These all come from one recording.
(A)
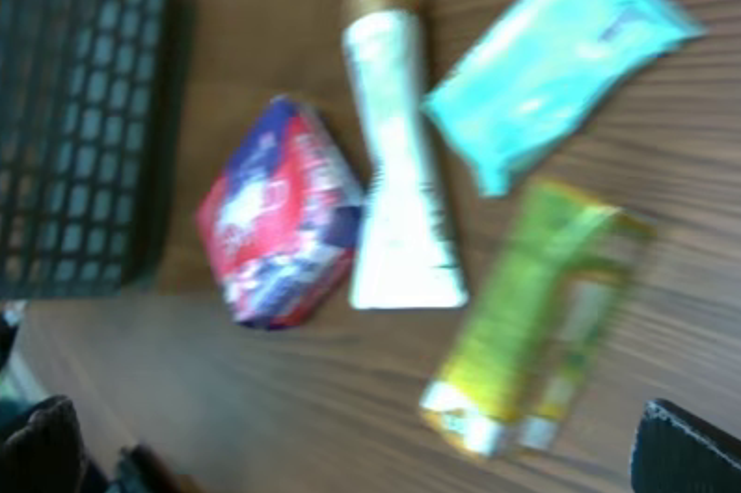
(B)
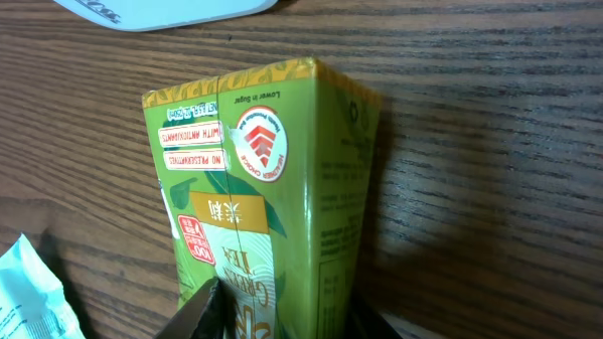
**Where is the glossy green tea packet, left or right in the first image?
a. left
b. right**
b

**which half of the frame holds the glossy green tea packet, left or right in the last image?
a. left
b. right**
a

